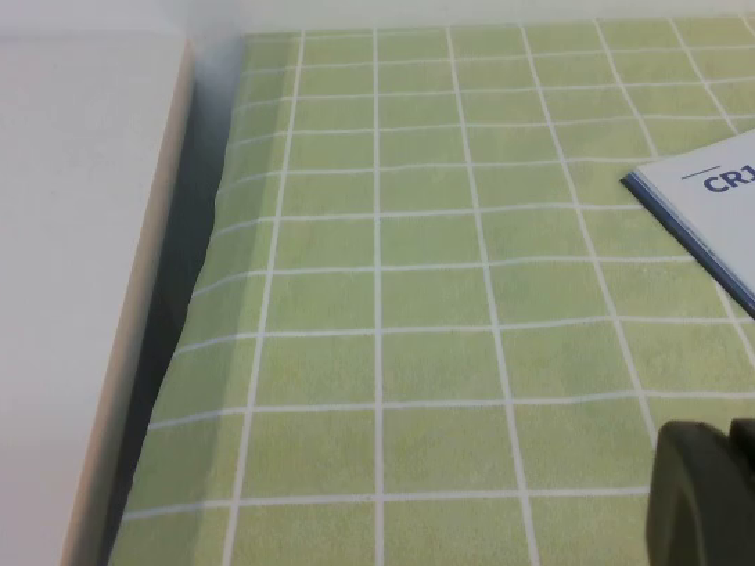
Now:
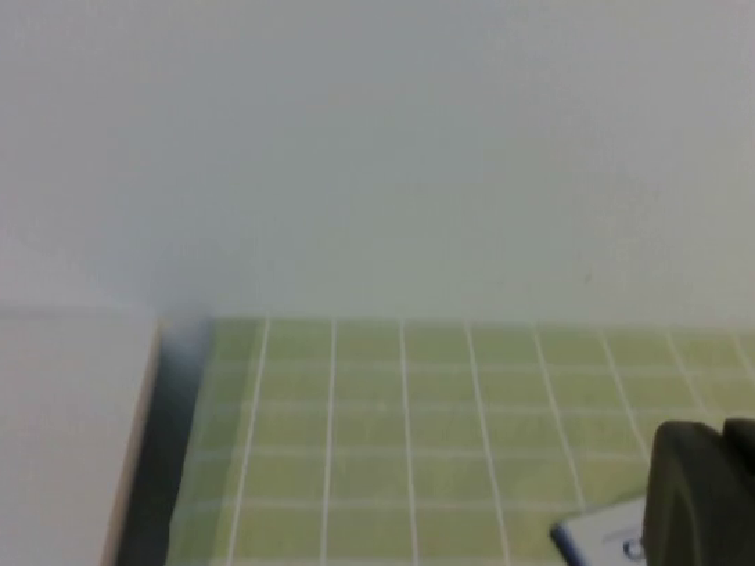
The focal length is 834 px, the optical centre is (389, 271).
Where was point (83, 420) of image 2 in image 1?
[116, 116]
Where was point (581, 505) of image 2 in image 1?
[654, 157]
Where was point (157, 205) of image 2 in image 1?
out of view
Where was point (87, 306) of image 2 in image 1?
[111, 25]
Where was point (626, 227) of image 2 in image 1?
out of view
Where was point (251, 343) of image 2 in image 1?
[287, 52]
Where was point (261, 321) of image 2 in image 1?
[296, 33]
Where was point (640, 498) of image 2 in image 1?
[721, 146]
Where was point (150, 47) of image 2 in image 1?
out of view
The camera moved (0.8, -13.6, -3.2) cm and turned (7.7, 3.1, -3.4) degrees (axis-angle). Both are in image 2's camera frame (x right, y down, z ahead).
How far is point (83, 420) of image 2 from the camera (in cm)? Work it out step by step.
Same point in image 1: (116, 116)
Lens distortion: small
With the camera's turn undone = (116, 116) rotated by (-7.7, -3.1, 3.4) degrees = (77, 211)
Disparity in y = 211 - 420 = -209 px
Pixels from centre = 211 - 271 = -60 px
Depth = (focal length * move down - pixels from centre * move ahead) / disparity = (834 * (-13.6) - (-60) * (-3.2)) / (-209) = (-11342.4 - 192) / (-209) = -11534.4 / (-209) = 55.2 cm
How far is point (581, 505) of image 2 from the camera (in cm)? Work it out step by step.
Same point in image 1: (654, 157)
Lens distortion: small
With the camera's turn undone = (654, 157) rotated by (-7.7, -3.1, 3.4) degrees = (606, 285)
Disparity in y = 285 - 505 = -220 px
Pixels from centre = 285 - 271 = 14 px
Depth = (focal length * move down - pixels from centre * move ahead) / disparity = (834 * (-13.6) - 14 * (-3.2)) / (-220) = (-11342.4 - (-44.8)) / (-220) = -11297.6 / (-220) = 51.4 cm
